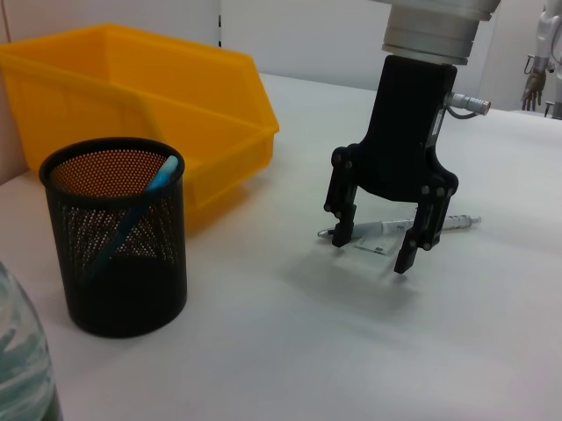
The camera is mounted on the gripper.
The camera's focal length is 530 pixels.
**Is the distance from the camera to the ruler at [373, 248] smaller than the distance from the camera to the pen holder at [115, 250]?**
No.

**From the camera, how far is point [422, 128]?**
That's 34.3 centimetres.

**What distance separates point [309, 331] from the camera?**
Close to 35.6 centimetres.

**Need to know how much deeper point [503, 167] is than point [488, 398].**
About 27.4 centimetres.

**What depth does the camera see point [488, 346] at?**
35.2 centimetres from the camera.

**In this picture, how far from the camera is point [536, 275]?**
I'd estimate 42.2 centimetres.

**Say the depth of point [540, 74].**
I'd say 215.4 centimetres.

